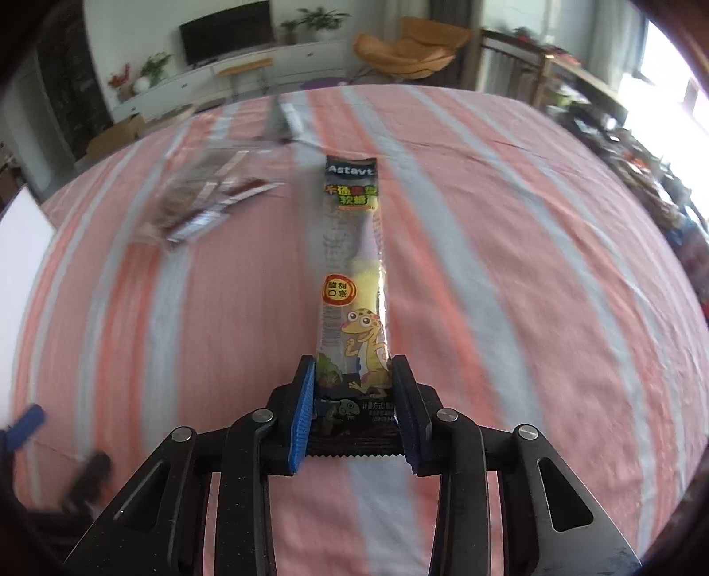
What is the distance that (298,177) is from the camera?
209 millimetres

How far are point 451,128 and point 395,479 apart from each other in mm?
343

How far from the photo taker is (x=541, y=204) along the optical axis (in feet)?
0.649

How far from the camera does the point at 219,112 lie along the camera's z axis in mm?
330

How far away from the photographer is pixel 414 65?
47.08 inches

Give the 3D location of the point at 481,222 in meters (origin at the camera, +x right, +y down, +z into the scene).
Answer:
(0.096, -0.052, 0.180)

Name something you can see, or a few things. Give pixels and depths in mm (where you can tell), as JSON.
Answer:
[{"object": "clear bag", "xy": [199, 200]}, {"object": "long candy packet", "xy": [352, 270], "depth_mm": 133}]

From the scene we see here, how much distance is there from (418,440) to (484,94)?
601 mm

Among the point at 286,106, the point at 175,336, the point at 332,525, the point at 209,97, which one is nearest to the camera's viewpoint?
the point at 332,525

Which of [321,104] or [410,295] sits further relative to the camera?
[321,104]

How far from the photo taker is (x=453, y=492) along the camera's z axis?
46 millimetres

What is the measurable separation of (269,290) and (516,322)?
0.472 ft

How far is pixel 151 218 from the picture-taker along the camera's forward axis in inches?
7.61

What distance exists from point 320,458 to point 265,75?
2.729 meters

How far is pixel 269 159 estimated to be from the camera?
0.228m

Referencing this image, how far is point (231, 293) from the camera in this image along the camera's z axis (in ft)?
0.492

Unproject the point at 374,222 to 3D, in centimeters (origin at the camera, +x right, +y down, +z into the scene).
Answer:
(1.3, -3.9, 14.8)

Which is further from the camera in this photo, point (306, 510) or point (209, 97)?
point (209, 97)
